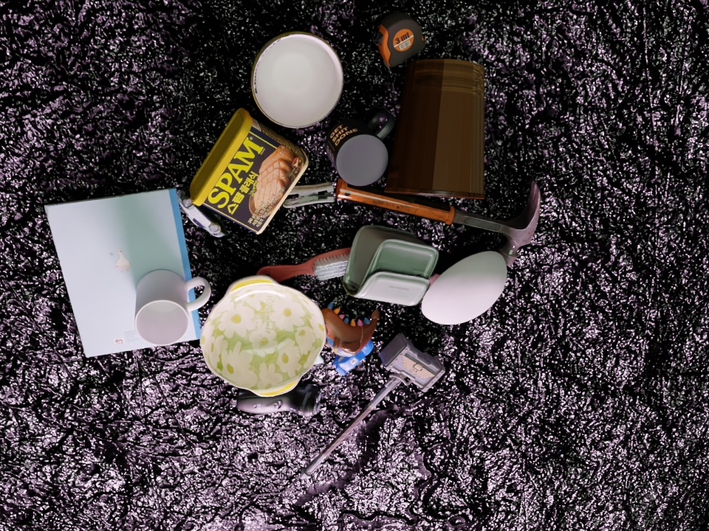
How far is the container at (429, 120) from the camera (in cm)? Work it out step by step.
Opposite edges: (434, 58), (434, 196)
Physical span across the line of sight ≈ 18.2 cm
Span in pixels = 196 − 58 = 138 px
Focal length ≈ 680 px
Distance = focal length × physical span ÷ span in pixels = 680 × 18.2 ÷ 138 = 89.7 cm
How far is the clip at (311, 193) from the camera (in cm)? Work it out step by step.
Opposite edges: (282, 204), (335, 197)
Physical span across the line of sight ≈ 7.6 cm
Span in pixels = √((335 − 282)² + (204 − 197)²) = 53 px
Distance = focal length × physical span ÷ span in pixels = 680 × 7.6 ÷ 53 = 97.5 cm
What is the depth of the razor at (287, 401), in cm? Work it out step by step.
Opposite edges: (238, 395), (320, 400)
Physical span across the line of sight ≈ 13.5 cm
Span in pixels = √((320 − 238)² + (400 − 395)²) = 82 px
Distance = focal length × physical span ÷ span in pixels = 680 × 13.5 ÷ 82 = 112.0 cm
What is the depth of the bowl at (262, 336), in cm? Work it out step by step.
Opposite edges: (211, 310), (315, 363)
Physical span across the line of sight ≈ 17.9 cm
Span in pixels = √((315 − 211)² + (363 − 310)²) = 117 px
Distance = focal length × physical span ÷ span in pixels = 680 × 17.9 ÷ 117 = 104.0 cm
